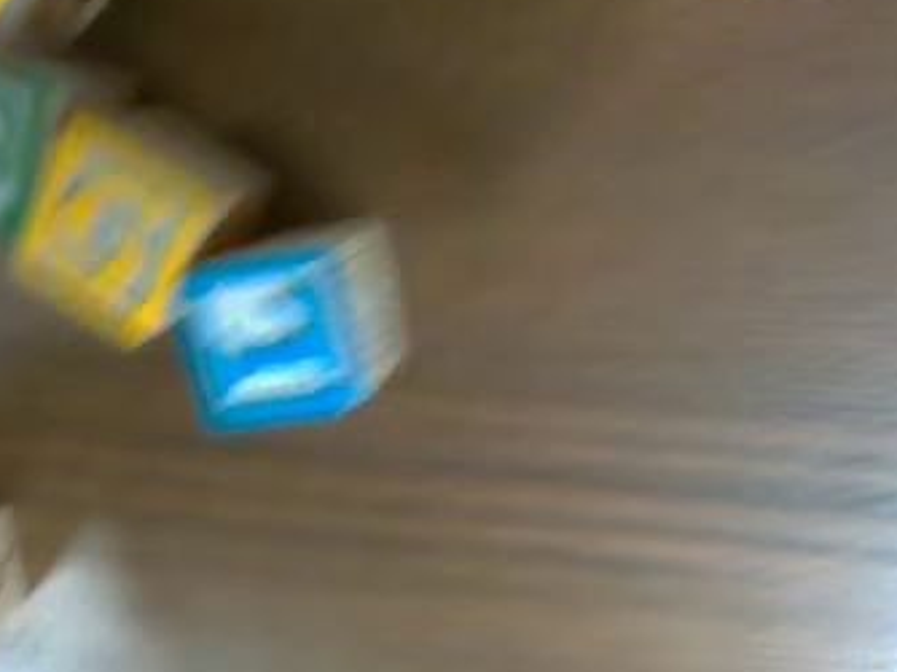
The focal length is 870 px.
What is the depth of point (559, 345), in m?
0.176
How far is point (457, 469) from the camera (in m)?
0.192
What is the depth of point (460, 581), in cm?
20.2
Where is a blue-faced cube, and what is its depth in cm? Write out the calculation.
Pixel: (288, 305)
Edges: (276, 240), (306, 421)
Size in the image = sqrt((306 - 276)**2 + (421 - 240)**2) = 183 px
True size ~ 3.3 cm
Depth = focal length * true size / size in the image = 870 * 3.3 / 183 = 15.7 cm
